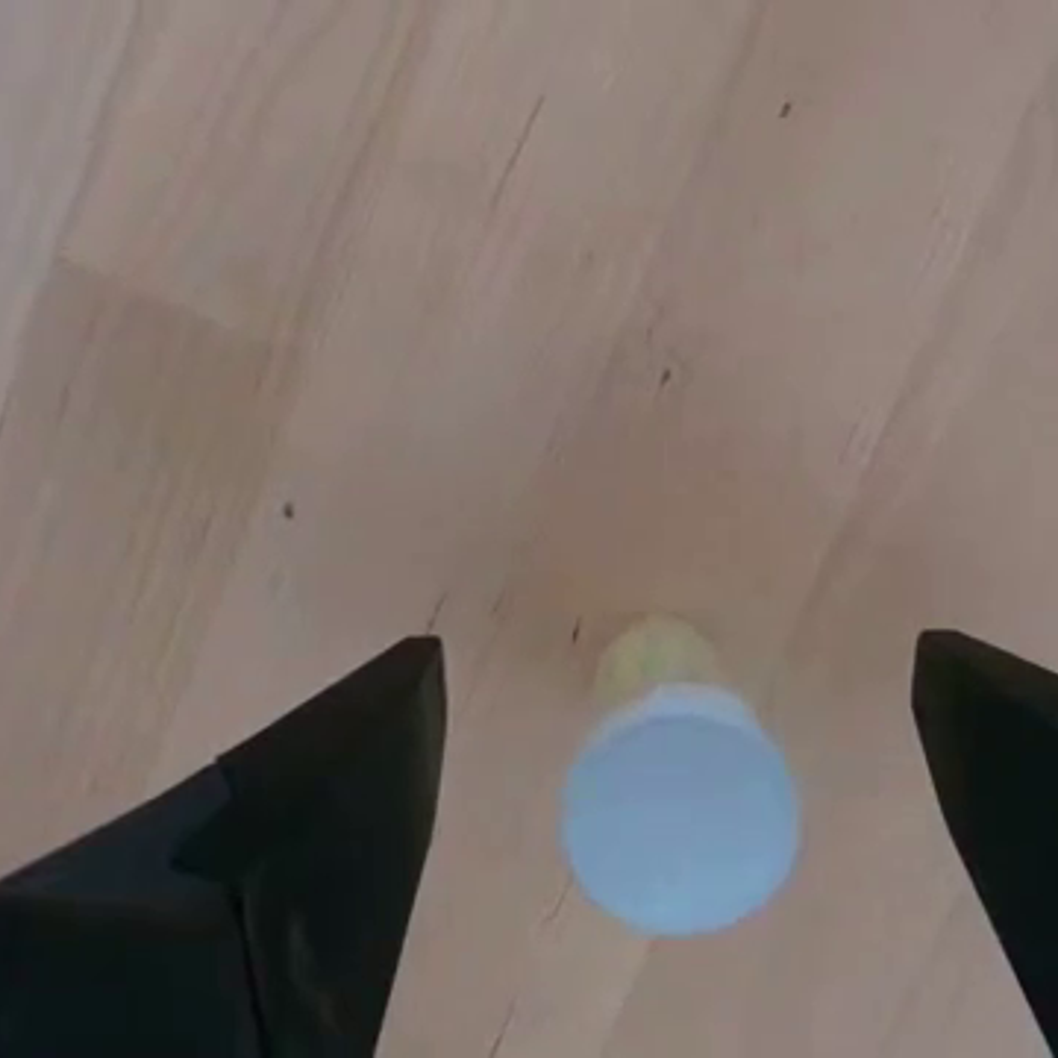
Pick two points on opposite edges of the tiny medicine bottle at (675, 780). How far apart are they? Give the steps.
Actual span ≈ 2.6 cm
Opposite edges: (566, 857), (759, 722)
Span in the image = sqrt((759 - 566)^2 + (857 - 722)^2) = 236 px
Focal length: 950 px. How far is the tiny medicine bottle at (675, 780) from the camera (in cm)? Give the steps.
Distance = focal length * actual span / span in the image = 950 * 2.6 / 236 = 10.5 cm
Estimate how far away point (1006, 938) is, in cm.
8.9
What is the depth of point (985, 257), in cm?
15.7
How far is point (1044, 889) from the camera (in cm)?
8.2
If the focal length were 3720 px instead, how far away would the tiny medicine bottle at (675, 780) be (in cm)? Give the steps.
Distance = focal length * actual span / span in the image = 3720 * 2.6 / 236 = 41.0 cm
